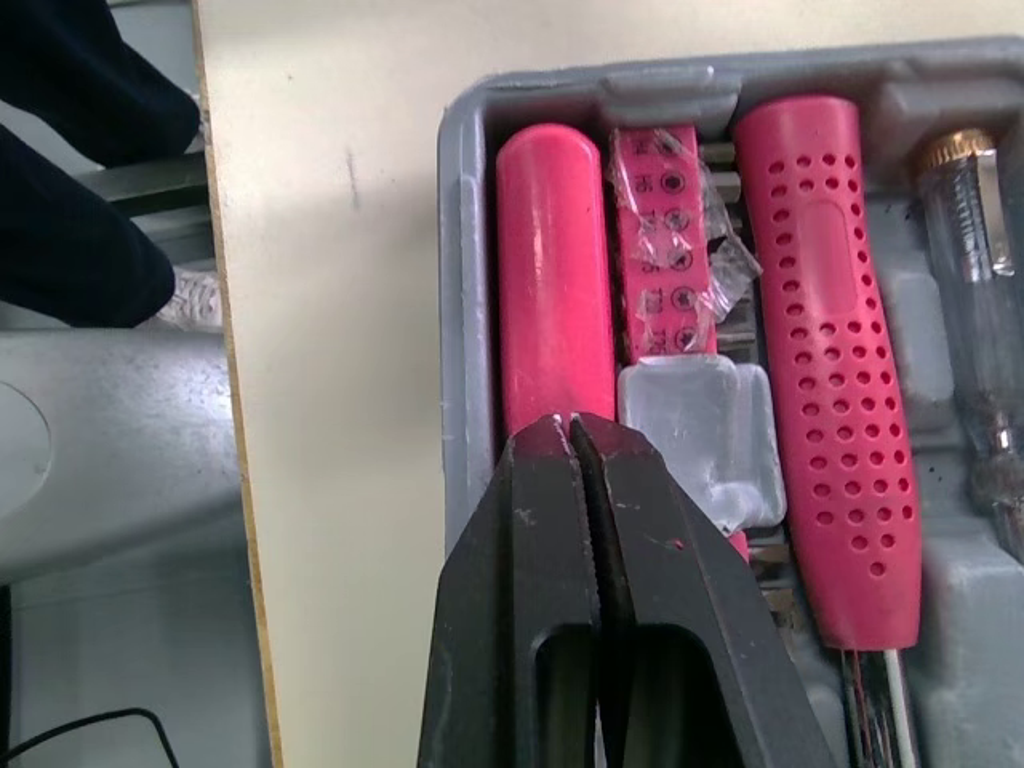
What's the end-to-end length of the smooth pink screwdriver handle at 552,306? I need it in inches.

I'd put the smooth pink screwdriver handle at 552,306 at 2.0 in.

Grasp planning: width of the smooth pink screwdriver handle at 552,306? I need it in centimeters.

Something like 1.9 cm.

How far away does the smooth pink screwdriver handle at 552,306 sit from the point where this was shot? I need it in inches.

4.1 in, roughly.

